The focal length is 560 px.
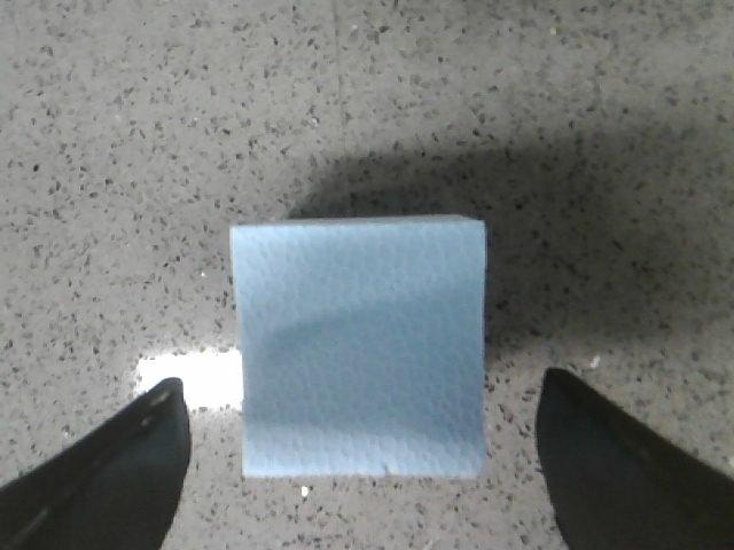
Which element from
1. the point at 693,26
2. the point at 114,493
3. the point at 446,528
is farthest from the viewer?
the point at 446,528

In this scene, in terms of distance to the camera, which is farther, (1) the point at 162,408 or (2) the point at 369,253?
(2) the point at 369,253

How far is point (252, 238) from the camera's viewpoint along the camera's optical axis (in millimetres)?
135

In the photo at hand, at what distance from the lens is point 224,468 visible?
0.668 feet

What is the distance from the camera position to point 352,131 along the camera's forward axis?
18.9cm

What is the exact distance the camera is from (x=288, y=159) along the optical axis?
0.191 m

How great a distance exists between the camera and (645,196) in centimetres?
18.3

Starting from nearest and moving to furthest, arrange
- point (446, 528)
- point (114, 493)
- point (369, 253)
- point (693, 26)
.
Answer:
point (114, 493), point (369, 253), point (693, 26), point (446, 528)

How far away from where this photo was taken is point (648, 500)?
0.253 ft

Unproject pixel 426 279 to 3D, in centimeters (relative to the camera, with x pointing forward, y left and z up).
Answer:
(13.3, -1.5, -0.4)

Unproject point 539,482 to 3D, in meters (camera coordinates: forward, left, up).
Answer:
(0.195, -0.060, -0.076)

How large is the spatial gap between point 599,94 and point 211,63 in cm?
12.7

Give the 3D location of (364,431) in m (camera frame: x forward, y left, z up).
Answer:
(0.137, 0.000, -0.041)

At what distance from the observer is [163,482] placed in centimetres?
10.0

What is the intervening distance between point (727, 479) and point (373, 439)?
0.254 feet

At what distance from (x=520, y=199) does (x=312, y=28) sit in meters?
0.089

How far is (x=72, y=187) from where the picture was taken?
0.198 m

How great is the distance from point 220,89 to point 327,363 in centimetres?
10.6

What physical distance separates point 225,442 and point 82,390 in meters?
0.055

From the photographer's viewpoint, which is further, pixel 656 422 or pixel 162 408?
pixel 656 422

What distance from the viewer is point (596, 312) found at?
0.617 feet
